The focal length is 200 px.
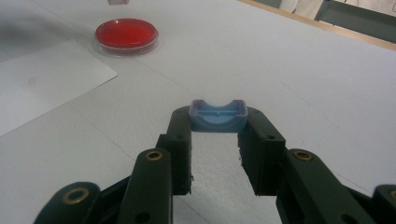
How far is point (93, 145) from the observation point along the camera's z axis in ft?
0.522

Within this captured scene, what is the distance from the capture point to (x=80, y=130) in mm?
167

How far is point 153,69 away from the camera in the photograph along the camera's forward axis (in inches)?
9.22

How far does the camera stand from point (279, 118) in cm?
19.9

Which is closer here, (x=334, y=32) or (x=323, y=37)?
(x=323, y=37)

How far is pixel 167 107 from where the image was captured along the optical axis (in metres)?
0.195

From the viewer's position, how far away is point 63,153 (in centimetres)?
15.2

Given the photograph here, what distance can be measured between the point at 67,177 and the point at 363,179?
223 millimetres

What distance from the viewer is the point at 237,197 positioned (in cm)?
14.1

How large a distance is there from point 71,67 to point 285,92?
0.240 m

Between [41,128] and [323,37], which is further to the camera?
[323,37]

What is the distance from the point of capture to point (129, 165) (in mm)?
150

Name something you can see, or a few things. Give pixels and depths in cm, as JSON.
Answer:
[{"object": "sheet", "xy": [41, 89], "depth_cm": 19.7}, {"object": "dish", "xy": [126, 32], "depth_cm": 26.3}]

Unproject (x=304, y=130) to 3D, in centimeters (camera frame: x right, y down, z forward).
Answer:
(10.1, 1.7, 19.0)

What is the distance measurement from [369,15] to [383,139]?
1.452m

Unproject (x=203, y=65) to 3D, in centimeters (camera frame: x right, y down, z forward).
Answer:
(0.8, -5.6, 24.8)

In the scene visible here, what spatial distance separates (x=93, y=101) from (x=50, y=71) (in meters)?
0.072

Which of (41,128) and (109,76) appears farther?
(109,76)
